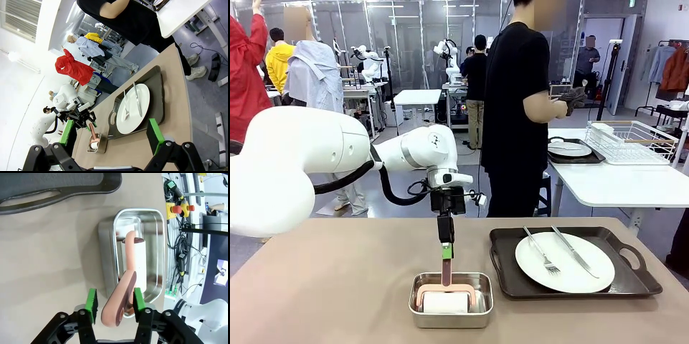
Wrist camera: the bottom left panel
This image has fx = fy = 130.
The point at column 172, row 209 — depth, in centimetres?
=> 50.5 centimetres
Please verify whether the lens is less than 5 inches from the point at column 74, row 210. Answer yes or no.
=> No
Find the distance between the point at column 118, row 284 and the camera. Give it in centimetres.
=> 17.5 centimetres
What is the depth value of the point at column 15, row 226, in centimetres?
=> 13.2 centimetres
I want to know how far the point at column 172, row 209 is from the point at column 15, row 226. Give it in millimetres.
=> 571 millimetres
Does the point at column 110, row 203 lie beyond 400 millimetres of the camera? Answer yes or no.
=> No
